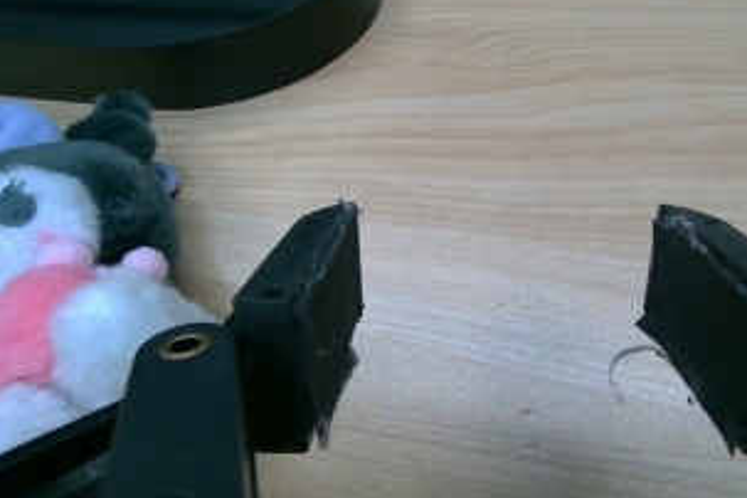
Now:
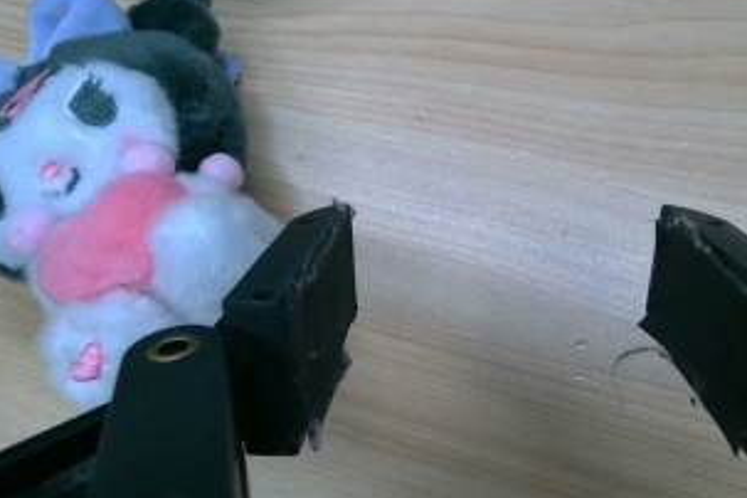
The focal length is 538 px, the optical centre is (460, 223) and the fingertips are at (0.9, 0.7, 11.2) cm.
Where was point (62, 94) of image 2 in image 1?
out of view
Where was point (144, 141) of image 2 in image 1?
[61, 237]
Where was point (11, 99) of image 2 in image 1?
out of view
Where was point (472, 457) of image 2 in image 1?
out of view
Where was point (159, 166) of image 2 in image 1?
[75, 259]
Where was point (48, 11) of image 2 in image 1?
out of view
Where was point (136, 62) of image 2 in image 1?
[62, 166]
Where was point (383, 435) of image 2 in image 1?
out of view
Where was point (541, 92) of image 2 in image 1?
[469, 175]
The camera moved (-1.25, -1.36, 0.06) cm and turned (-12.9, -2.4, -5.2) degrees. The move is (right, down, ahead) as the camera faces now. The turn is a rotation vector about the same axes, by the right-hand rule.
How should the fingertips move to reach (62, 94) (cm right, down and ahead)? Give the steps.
In image 1: out of view, so can't triangulate
Estimated depth ≈ 11.9 cm
Right of the camera = (x − centre x) × depth / focal length = (62 − 460) × 11.9 / 538 = -8.8 cm
Down from the camera = (y − centre y) × depth / focal length = (94 − 223) × 11.9 / 538 = -2.9 cm
Offset = (right, down, depth) − fingertips = (-8.8, -2.9, 11.9) − (0.9, 0.7, 11.2) = (-9.7, -3.6, 0.7) cm
Would closing now pinch that exact spot? no
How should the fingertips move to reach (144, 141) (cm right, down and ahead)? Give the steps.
In image 1: (61, 237)
Lens distortion: small
Without the rotation = (61, 237) rotated by (12.9, 2.4, 5.2) degrees = (91, 80)
Shift in y = 80 − 141 = -61 px
Pixels from centre = 80 − 223 = -143 px
Depth = (focal length × move down − pixels from centre × move ahead) / shift = (538 × (-1.36) − (-143) × 0.06) / (-61) = (-731.68 − (-8.58)) / (-61) = -723.1 / (-61) = 11.9 cm
Right of the camera = (x − centre x) × depth / focal length = (144 − 460) × 11.9 / 538 = -7.0 cm
Down from the camera = (y − centre y) × depth / focal length = (141 − 223) × 11.9 / 538 = -1.8 cm
Offset = (right, down, depth) − fingertips = (-7.0, -1.8, 11.9) − (0.9, 0.7, 11.2) = (-7.9, -2.5, 0.7) cm
Would closing now pinch that exact spot? no
